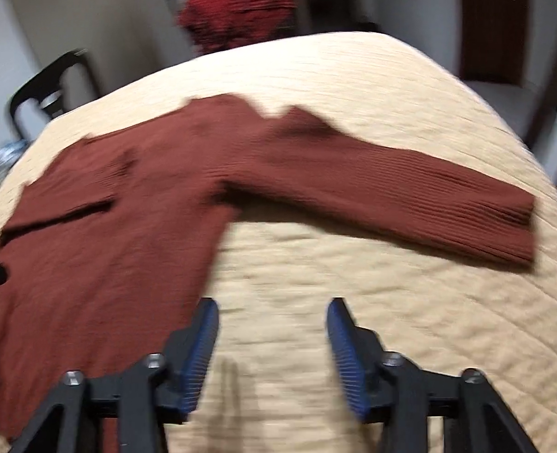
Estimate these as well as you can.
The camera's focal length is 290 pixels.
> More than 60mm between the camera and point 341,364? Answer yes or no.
yes
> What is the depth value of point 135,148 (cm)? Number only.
27.0
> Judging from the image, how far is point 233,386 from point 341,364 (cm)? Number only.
5.5
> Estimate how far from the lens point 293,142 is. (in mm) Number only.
190
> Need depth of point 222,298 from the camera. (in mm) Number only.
145
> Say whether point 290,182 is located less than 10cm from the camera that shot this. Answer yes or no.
no
